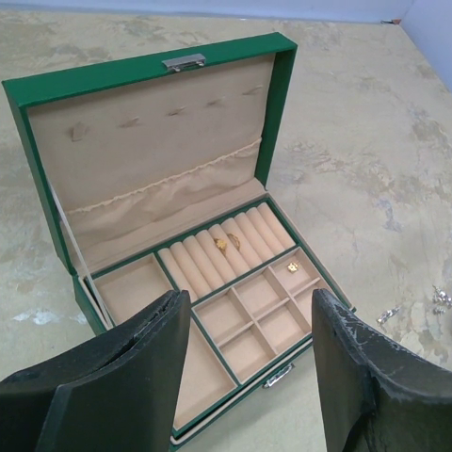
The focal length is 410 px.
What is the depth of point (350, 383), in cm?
7.9
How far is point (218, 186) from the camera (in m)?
0.432
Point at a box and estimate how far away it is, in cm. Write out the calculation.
Pixel: (149, 129)
Edge pixels: (148, 55), (219, 415)
Apparent span = sqrt((219 - 148)^2 + (415 - 55)^2) = 367 px
Actual span ≈ 28.7 cm
Depth = focal length * actual span / apparent span = 410 * 28.7 / 367 = 32.1 cm
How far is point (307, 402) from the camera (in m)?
0.428
